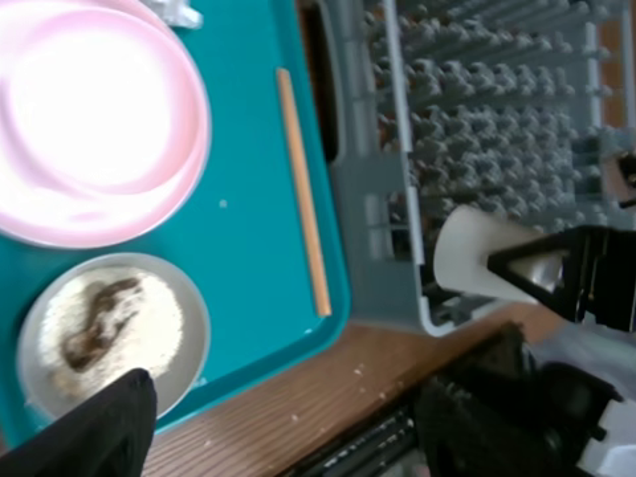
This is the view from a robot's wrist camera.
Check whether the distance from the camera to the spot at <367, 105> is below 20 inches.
Yes.
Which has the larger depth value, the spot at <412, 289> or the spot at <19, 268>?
The spot at <412, 289>.
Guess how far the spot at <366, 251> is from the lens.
16.3 inches.
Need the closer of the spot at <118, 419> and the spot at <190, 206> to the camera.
The spot at <118, 419>.
